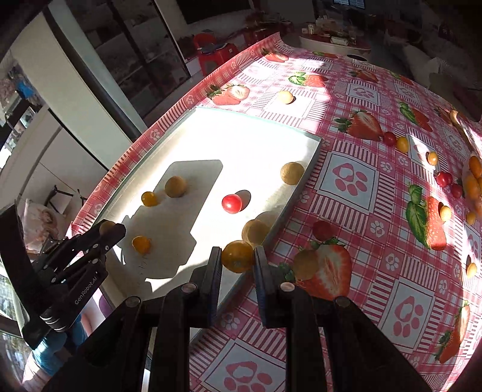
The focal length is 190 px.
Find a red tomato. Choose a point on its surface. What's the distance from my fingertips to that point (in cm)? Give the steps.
Where the fingertips would meet: at (238, 257), depth ≈ 12.9 cm
Red tomato: at (231, 203), depth ≈ 18.7 cm
Forward = object depth − fingertip depth = 18.7 − 12.9 = 5.8 cm
Right of the fingertips ≈ -0.6 cm
Down from the fingertips ≈ -3.9 cm
Straight-line distance = √(forward² + right² + down²) = √(5.8² + (-0.6)² + (-3.9)²) = 7.0 cm
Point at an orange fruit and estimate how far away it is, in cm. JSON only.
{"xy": [238, 253], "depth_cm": 11.5}
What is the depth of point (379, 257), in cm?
14.0
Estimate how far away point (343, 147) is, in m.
0.210
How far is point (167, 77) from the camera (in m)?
1.489
